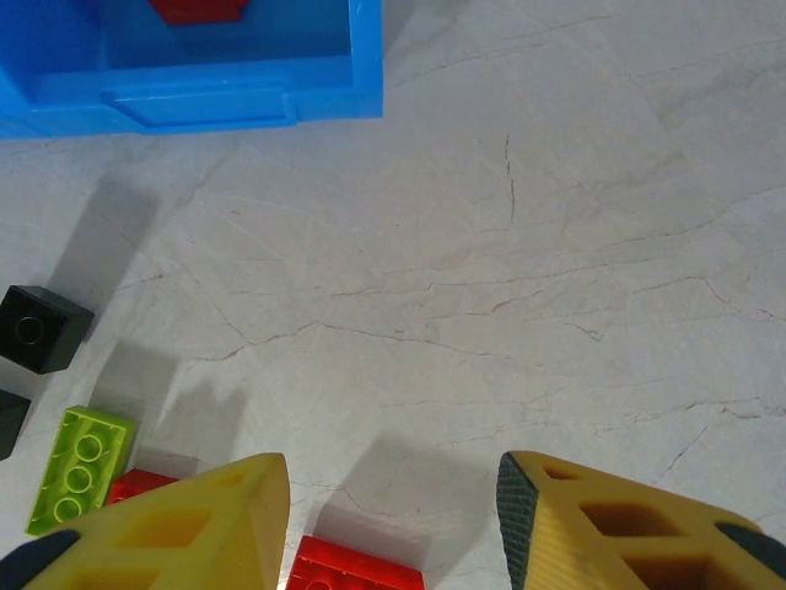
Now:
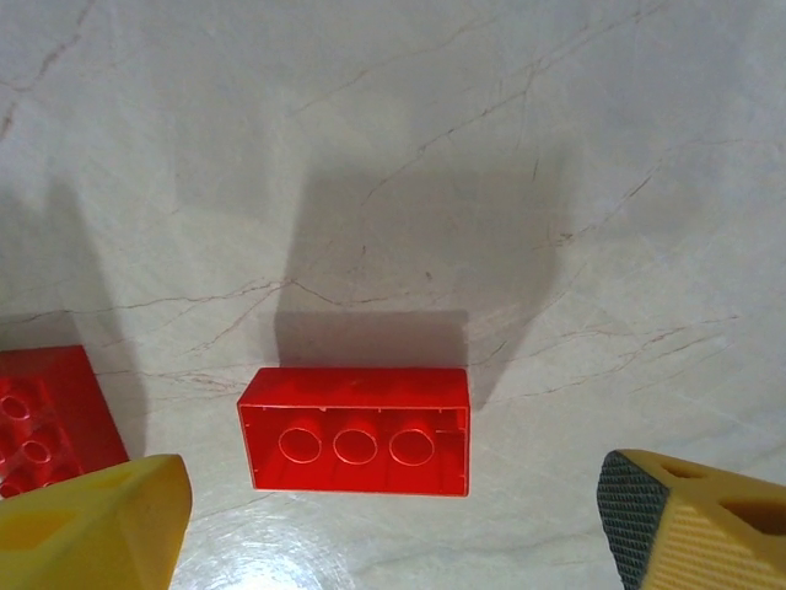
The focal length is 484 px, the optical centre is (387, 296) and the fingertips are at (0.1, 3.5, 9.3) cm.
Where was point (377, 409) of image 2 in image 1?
[375, 582]
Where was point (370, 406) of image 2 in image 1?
[371, 578]
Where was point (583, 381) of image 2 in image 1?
out of view
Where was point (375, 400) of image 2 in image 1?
[374, 575]
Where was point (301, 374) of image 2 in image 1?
[329, 546]
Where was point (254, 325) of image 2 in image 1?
[309, 506]
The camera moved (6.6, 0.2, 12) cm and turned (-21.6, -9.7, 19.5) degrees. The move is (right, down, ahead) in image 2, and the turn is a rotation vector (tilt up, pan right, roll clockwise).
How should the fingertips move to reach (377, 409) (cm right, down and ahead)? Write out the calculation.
In image 1: (375, 582)
Lens distortion: small
Without the rotation = (375, 582) rotated by (21.6, 9.7, -19.5) degrees = (511, 355)
Shift in x = 511 - 377 = 134 px
Pixels from centre = 511 - 387 = 124 px
Depth = (focal length · move right - pixels from centre · move ahead) / shift = (484 · 6.6 - 124 · 12) / 134 = (3194.4 - 1488) / 134 = 1706.4 / 134 = 12.7 cm
Right of the camera = (x - centre x) · depth / focal length = (377 - 387) · 12.7 / 484 = -0.3 cm
Down from the camera = (y - centre y) · depth / focal length = (409 - 296) · 12.7 / 484 = 3.0 cm
From the fingertips = (right, down, depth) - fingertips = (-0.3, 3.0, 12.7) - (0.1, 3.5, 9.3) = (-0.4, -0.5, 3.4) cm
If I closed now, would that point be between the fingertips? no
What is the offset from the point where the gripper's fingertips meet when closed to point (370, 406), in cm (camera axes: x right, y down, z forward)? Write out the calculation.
In image 1: (371, 578)
Lens distortion: small
Without the rotation = (371, 578) rotated by (21.6, 9.7, -19.5) degrees = (506, 353)
Shift in x = 506 - 370 = 136 px
Pixels from centre = 506 - 387 = 119 px
Depth = (focal length · move right - pixels from centre · move ahead) / shift = (484 · 6.6 - 119 · 12) / 136 = (3194.4 - 1428) / 136 = 1766.4 / 136 = 13.0 cm
Right of the camera = (x - centre x) · depth / focal length = (370 - 387) · 13.0 / 484 = -0.5 cm
Down from the camera = (y - centre y) · depth / focal length = (406 - 296) · 13.0 / 484 = 3.0 cm
From the fingertips = (right, down, depth) - fingertips = (-0.5, 3.0, 13.0) - (0.1, 3.5, 9.3) = (-0.6, -0.5, 3.7) cm
If I closed now, would that point be between the fingertips? no
